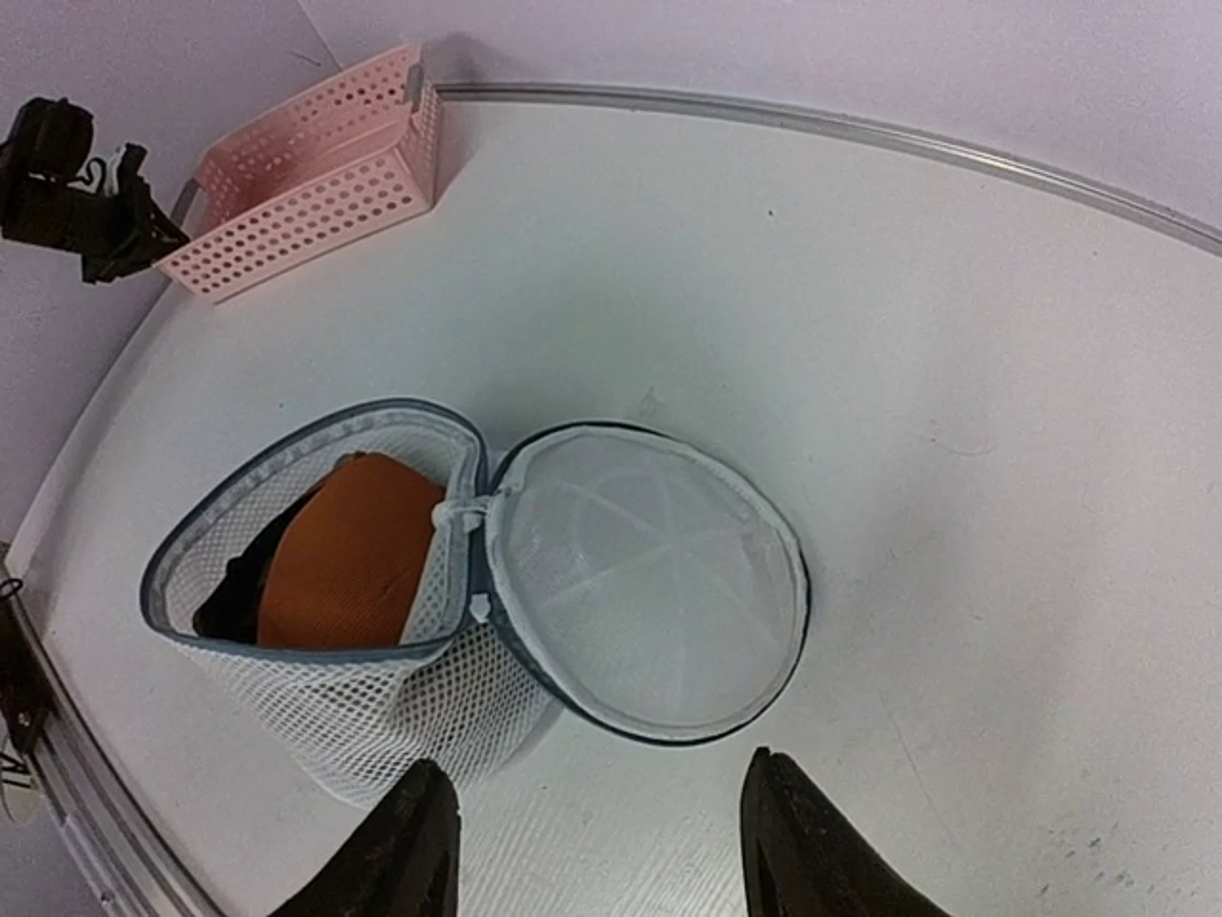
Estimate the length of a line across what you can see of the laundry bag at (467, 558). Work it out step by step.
Actual size: about 16.8 cm
Endpoints: (438, 405), (507, 759)
Size in the image = sqrt((507 - 438)^2 + (759 - 405)^2) = 361 px
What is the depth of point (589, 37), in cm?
53.9
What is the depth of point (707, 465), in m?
0.333
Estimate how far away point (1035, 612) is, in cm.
27.1
